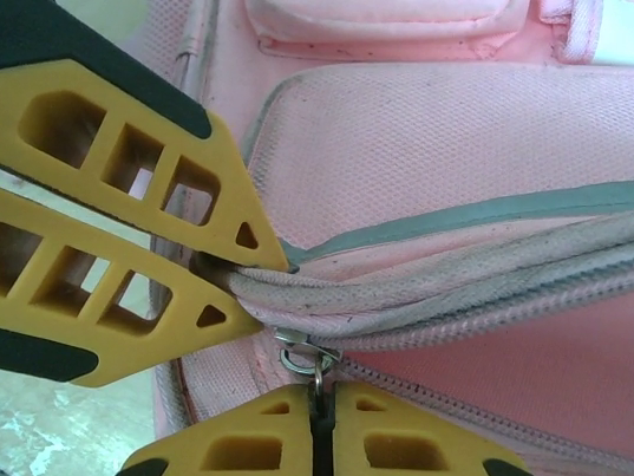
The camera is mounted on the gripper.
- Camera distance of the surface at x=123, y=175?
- ~9.2 cm
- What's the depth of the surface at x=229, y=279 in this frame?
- ~9.6 cm
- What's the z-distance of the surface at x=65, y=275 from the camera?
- ~8.5 cm
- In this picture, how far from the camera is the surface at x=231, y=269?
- ~9.8 cm
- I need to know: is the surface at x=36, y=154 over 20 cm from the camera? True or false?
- False
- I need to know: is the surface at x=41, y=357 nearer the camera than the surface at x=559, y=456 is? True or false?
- True
